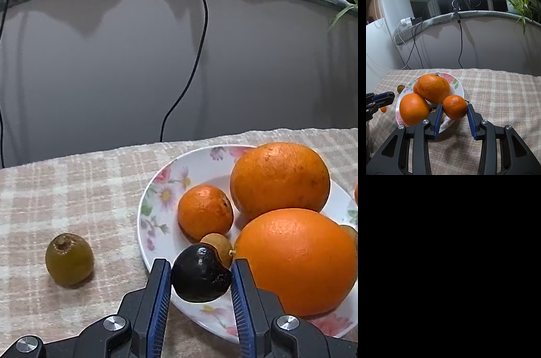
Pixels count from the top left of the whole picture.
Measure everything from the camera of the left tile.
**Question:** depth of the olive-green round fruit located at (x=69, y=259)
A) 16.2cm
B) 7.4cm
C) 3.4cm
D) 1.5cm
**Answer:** A

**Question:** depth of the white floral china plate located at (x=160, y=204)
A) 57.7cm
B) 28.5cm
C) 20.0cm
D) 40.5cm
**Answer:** C

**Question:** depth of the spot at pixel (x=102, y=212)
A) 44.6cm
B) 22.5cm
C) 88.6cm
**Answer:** B

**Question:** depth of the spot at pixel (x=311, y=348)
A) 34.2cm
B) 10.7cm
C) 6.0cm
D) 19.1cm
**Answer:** C

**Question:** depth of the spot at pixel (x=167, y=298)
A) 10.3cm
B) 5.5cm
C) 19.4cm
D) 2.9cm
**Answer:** A

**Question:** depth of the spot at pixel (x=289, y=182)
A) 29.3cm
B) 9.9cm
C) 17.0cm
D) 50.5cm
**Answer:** C

